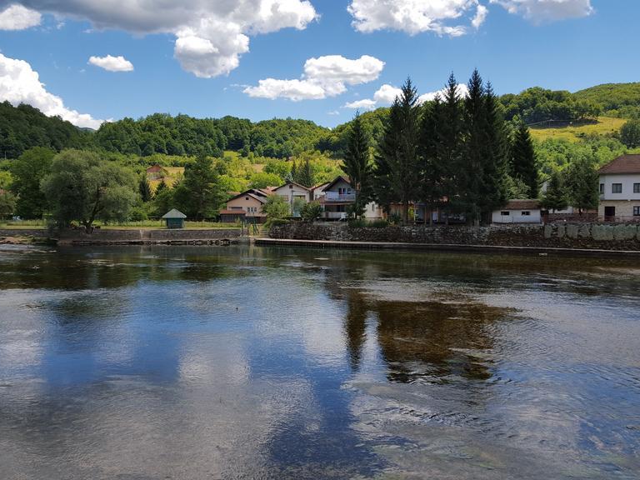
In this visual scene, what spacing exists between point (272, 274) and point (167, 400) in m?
23.4

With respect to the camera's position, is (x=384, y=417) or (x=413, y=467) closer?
(x=413, y=467)

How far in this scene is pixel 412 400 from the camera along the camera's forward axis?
11.6 metres

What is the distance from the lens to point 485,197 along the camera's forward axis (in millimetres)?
53280

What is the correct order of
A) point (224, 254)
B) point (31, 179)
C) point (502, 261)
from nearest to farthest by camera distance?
point (502, 261)
point (224, 254)
point (31, 179)

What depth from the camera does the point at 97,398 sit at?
11618 millimetres

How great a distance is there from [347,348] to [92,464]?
8730mm

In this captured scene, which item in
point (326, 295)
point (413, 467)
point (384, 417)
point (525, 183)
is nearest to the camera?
point (413, 467)

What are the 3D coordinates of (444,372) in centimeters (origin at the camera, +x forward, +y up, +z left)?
(1362, -341, -319)

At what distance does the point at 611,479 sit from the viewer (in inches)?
331

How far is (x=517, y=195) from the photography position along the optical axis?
57.3 m

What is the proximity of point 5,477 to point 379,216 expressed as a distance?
6557 cm

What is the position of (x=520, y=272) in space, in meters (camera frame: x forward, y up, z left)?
(36.41, -2.20, -13.73)

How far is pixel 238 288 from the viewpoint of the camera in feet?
93.7

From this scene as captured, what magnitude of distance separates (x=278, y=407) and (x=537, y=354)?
337 inches

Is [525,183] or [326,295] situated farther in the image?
[525,183]

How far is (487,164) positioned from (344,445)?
48.0 m

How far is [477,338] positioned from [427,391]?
5864 mm

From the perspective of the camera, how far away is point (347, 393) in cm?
1211

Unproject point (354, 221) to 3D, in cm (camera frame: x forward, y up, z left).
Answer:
(6122, 216, -399)

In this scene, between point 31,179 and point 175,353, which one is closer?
point 175,353

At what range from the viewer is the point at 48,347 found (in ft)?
52.4

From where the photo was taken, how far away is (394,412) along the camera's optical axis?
35.9 feet
